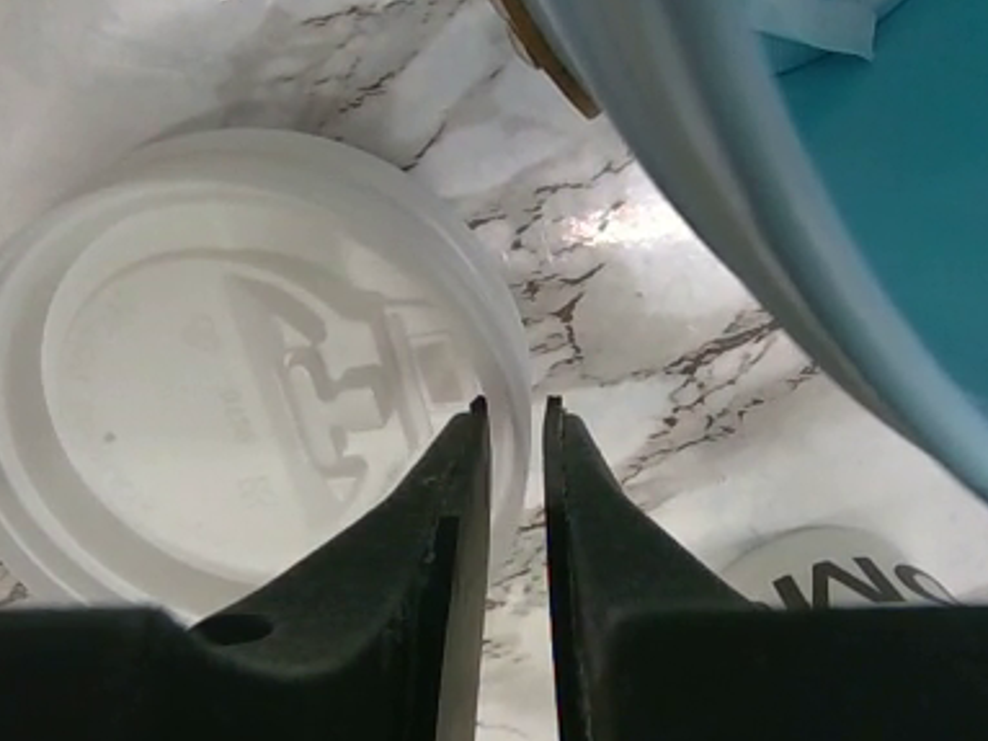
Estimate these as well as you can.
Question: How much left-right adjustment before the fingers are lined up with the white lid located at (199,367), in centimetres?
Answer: Left 6 centimetres.

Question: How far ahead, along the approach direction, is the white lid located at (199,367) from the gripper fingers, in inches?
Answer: 1 inch.

